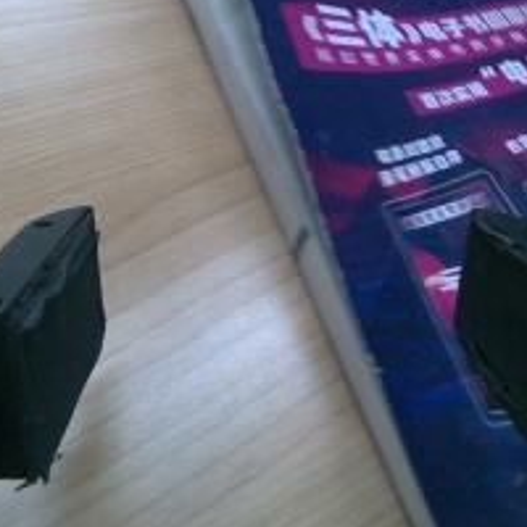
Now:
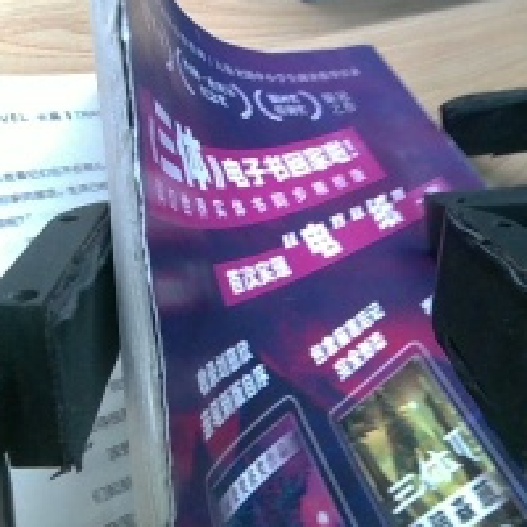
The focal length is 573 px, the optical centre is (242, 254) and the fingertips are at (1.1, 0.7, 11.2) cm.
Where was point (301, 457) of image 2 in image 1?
[493, 207]
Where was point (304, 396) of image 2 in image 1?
[498, 171]
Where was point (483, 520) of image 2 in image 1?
out of view
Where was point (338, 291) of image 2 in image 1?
out of view
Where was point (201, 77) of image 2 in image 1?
out of view
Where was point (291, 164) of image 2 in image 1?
[489, 20]
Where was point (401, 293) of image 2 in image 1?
out of view
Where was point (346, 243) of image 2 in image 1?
out of view
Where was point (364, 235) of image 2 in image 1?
out of view
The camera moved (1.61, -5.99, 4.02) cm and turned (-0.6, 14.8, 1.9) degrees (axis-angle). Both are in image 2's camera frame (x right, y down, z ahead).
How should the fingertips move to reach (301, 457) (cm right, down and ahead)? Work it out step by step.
Match in image 1: (493, 207)
Lens distortion: small
With the camera's turn undone = (493, 207) rotated by (0.6, -14.8, -1.9) degrees = (330, 199)
Shift in y = 199 − 457 = -258 px
Pixels from centre = 199 − 254 = -55 px
Depth = (focal length × move down − pixels from centre × move ahead) ÷ shift = (573 × (-5.99) − (-55) × 4.02) ÷ (-258) = (-3432.27 − (-221.1)) ÷ (-258) = -3211.17 ÷ (-258) = 12.4 cm
Right of the camera = (x − centre x) × depth ÷ focal length = (301 − 242) × 12.4 ÷ 573 = 1.3 cm
Down from the camera = (y − centre y) × depth ÷ focal length = (457 − 254) × 12.4 ÷ 573 = 4.4 cm
From the fingertips = (right, down, depth) − fingertips = (1.3, 4.4, 12.4) − (1.1, 0.7, 11.2) = (0.2, 3.7, 1.2) cm
Between the fingers? no
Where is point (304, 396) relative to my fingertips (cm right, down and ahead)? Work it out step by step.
Match in image 1: (498, 171)
Lens distortion: small
With the camera's turn undone = (498, 171) rotated by (0.6, -14.8, -1.9) degrees = (333, 166)
Shift in y = 166 − 396 = -230 px
Pixels from centre = 166 − 254 = -88 px
Depth = (focal length × move down − pixels from centre × move ahead) ÷ shift = (573 × (-5.99) − (-88) × 4.02) ÷ (-230) = (-3432.27 − (-353.76)) ÷ (-230) = -3078.51 ÷ (-230) = 13.4 cm
Right of the camera = (x − centre x) × depth ÷ focal length = (304 − 242) × 13.4 ÷ 573 = 1.4 cm
Down from the camera = (y − centre y) × depth ÷ focal length = (396 − 254) × 13.4 ÷ 573 = 3.3 cm
From the fingertips = (right, down, depth) − fingertips = (1.4, 3.3, 13.4) − (1.1, 0.7, 11.2) = (0.3, 2.6, 2.2) cm
Between the fingers? no
